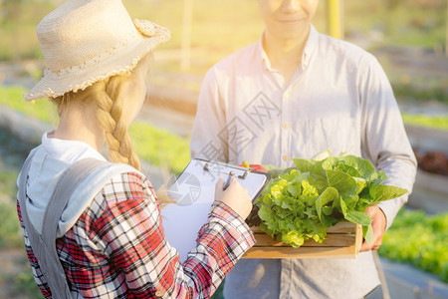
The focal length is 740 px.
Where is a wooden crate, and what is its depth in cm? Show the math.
Pixel: (329, 248)
Opposite edges: (243, 255), (361, 240)
Size in the image = √((361 - 243)² + (255 - 240)²) = 119 px
Real size ≈ 26.8 cm
Depth = focal length × real size / size in the image = 740 × 26.8 / 119 = 166.7 cm
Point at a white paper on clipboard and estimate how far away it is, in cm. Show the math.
Pixel: (200, 199)
Opposite edges: (164, 232), (238, 166)
Size in the image = √((238 - 164)² + (232 - 166)²) = 99 px
Real size ≈ 22.2 cm
Depth = focal length × real size / size in the image = 740 × 22.2 / 99 = 165.9 cm
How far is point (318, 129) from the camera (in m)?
1.94
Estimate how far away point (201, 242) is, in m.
1.52
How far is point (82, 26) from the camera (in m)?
1.45
